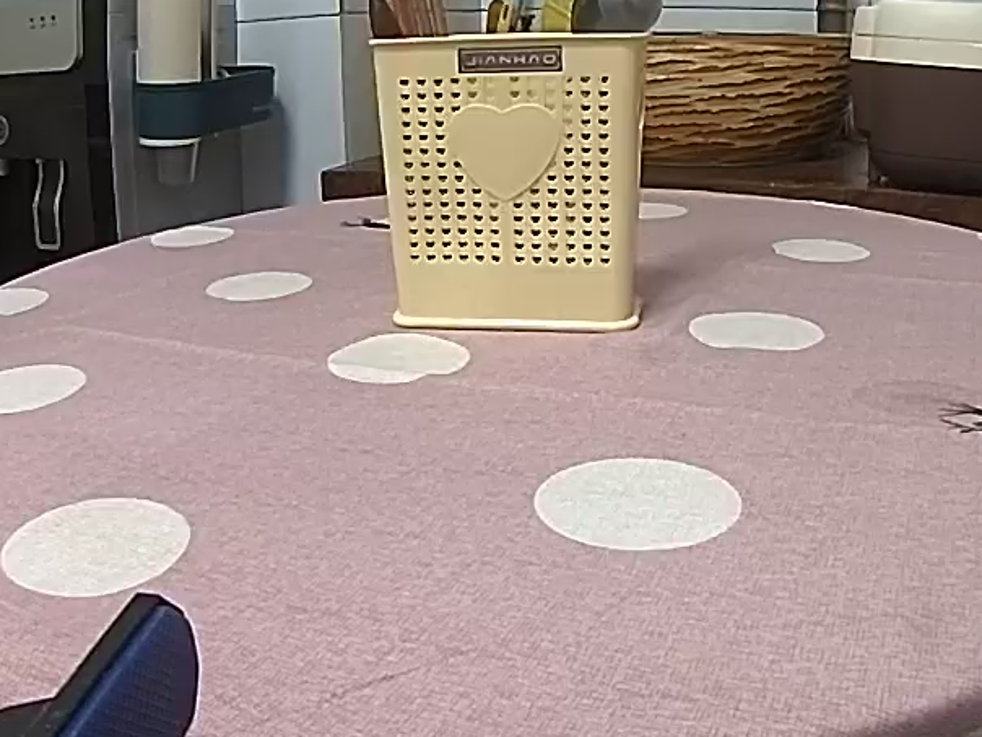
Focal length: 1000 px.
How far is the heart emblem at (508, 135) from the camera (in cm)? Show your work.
True size ≈ 5.3 cm
Edges: (467, 176), (540, 104)
Size in pixels = √((540 − 467)² + (176 − 104)²) = 103 px
Depth = focal length × true size / size in pixels = 1000 × 5.3 / 103 = 51.5 cm
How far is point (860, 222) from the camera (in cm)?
81.2
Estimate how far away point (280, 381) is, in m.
0.461
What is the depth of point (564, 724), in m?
0.229
